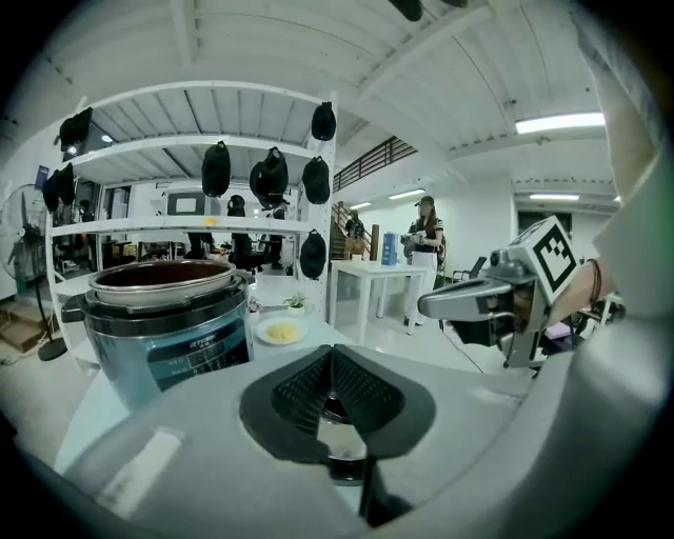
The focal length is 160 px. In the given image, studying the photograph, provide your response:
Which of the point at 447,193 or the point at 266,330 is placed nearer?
the point at 266,330

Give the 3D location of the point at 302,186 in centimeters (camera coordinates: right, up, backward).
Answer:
(-24.8, 68.6, -125.8)

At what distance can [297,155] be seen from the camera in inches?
30.05

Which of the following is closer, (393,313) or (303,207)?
(303,207)

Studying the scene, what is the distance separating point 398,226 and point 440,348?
387.4 cm

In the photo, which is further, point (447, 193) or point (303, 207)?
point (447, 193)

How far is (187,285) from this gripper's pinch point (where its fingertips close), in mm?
157

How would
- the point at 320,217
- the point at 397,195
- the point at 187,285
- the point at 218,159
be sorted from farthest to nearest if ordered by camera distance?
the point at 397,195
the point at 320,217
the point at 218,159
the point at 187,285

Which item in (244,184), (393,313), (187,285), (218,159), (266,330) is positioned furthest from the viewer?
(393,313)

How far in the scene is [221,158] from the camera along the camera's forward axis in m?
0.539

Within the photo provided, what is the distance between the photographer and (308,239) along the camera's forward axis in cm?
82.1

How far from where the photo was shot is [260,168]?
64.4 cm

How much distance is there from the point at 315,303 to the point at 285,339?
0.543 metres

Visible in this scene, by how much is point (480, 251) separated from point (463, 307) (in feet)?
13.766

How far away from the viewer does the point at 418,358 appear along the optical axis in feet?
4.085

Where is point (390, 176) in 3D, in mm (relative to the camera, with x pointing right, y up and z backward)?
(1630, 2560, -3967)

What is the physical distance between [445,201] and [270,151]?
439.3 cm

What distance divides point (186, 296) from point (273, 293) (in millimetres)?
845

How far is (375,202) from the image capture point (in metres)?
5.287

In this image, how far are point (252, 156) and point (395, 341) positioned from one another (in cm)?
198.4

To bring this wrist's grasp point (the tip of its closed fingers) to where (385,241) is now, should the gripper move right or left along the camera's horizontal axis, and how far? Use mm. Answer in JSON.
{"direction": "right", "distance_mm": 525}

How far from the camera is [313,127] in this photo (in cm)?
76.1

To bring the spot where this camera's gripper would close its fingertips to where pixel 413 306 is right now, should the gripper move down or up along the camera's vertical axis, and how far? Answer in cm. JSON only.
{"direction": "down", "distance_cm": 37.7}

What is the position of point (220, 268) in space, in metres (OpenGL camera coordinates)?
(-0.173, -0.003, -0.218)

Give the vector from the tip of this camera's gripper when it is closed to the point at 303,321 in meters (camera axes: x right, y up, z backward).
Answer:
(-0.104, -0.132, -0.411)

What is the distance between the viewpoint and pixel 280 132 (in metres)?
1.074

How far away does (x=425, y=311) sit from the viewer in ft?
0.462
